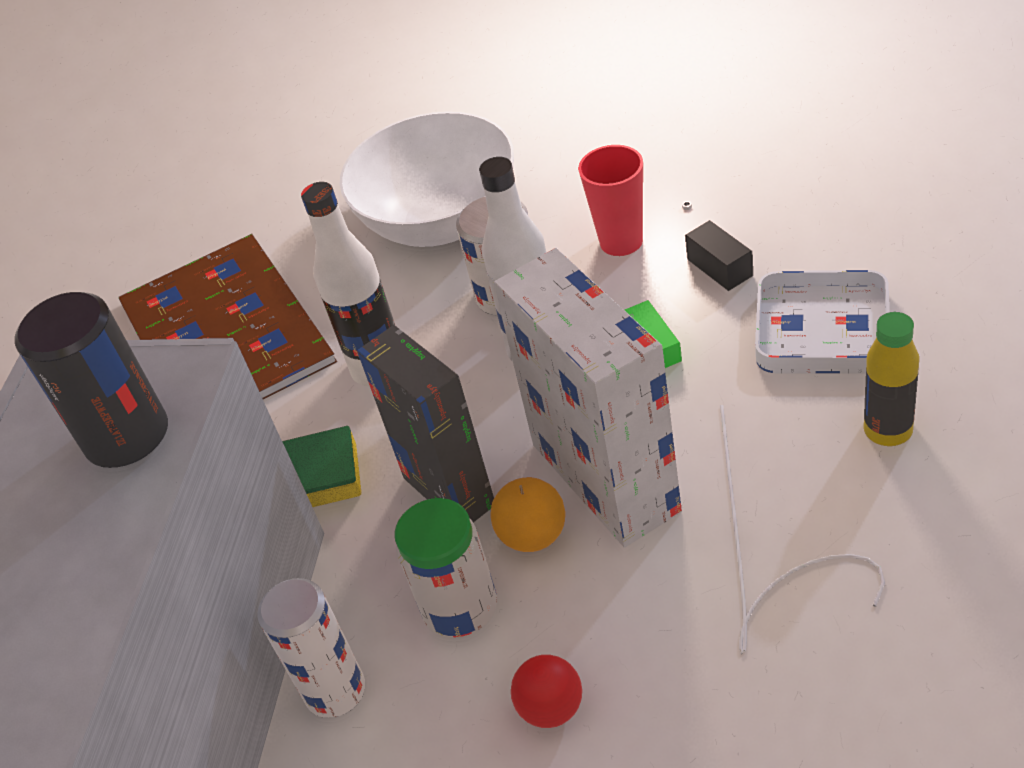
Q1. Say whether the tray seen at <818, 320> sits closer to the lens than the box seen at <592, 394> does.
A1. No

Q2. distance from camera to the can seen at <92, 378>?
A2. Approx. 0.88 m

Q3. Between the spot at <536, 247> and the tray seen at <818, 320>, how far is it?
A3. Approx. 0.30 m

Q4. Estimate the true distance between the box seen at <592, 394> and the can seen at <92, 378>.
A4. Approx. 0.37 m

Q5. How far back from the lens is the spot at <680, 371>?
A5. Approx. 1.27 m

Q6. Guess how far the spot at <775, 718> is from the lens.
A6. Approx. 1.00 m

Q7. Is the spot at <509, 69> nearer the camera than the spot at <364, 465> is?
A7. No

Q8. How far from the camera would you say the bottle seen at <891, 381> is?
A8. Approx. 1.10 m

